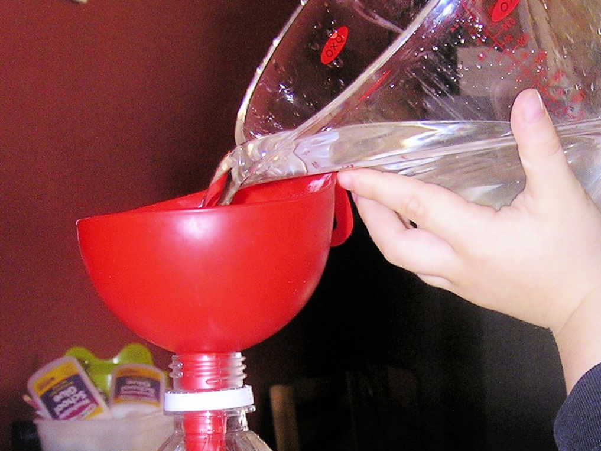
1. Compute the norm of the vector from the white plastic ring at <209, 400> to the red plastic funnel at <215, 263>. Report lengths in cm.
6.2 cm
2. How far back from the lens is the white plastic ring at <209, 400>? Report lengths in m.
0.493 m
